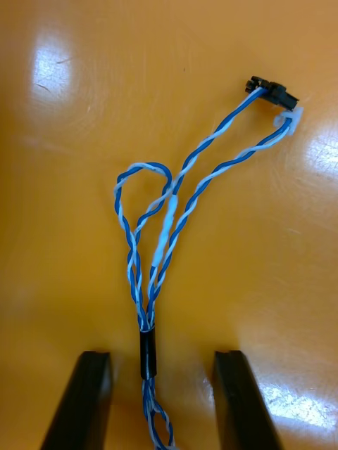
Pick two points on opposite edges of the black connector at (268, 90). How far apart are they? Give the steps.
Real span: about 1.4 cm
Endpoints: (247, 81), (296, 102)
Span in pixels = sqrt((296 - 247)^2 + (102 - 81)^2) = 53 px
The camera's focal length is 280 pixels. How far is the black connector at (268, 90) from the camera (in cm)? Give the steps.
Distance = focal length * real span / span in pixels = 280 * 1.4 / 53 = 7.4 cm
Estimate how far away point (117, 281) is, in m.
0.095
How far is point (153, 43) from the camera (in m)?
0.078
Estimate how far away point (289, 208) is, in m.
0.087
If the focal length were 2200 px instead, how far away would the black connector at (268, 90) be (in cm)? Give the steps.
Distance = focal length * real span / span in pixels = 2200 * 1.4 / 53 = 58.1 cm
